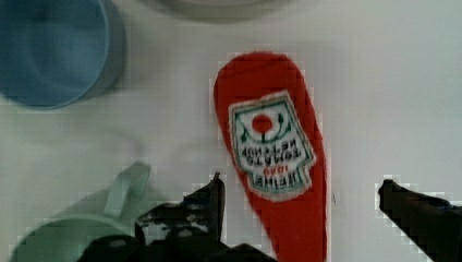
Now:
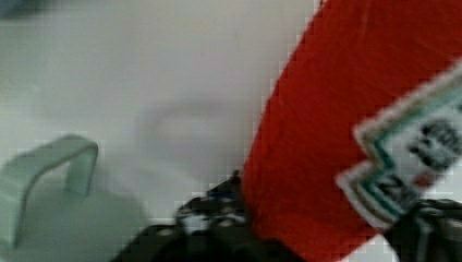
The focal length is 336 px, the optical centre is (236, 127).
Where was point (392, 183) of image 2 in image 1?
moved
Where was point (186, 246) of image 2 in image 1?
on the gripper
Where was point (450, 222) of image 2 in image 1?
on the gripper
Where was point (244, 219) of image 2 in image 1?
on the gripper
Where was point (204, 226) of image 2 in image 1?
on the gripper
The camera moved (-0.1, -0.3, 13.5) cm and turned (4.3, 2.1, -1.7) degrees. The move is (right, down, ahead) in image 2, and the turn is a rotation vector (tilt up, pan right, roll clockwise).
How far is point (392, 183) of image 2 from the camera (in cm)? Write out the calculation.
Match in image 1: it moved, so can't triangulate
Depth by eye ~ 11.1 cm
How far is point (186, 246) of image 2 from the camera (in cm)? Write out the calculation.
Match in image 1: it moves with the camera, so can't triangulate
Depth by eye ~ 10.4 cm
